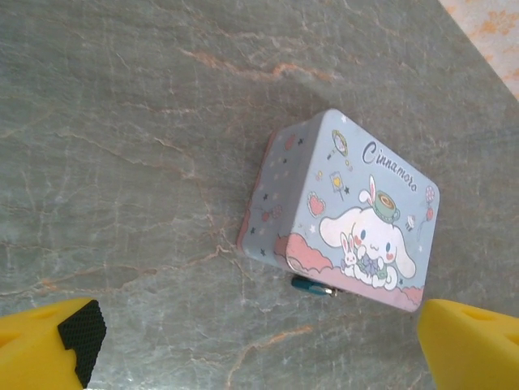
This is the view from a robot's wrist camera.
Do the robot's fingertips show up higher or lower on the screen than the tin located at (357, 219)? The robot's fingertips are lower in the picture.
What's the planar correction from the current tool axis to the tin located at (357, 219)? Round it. Go 3in to the right and 2in down.
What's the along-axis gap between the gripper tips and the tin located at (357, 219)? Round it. 6in or so.
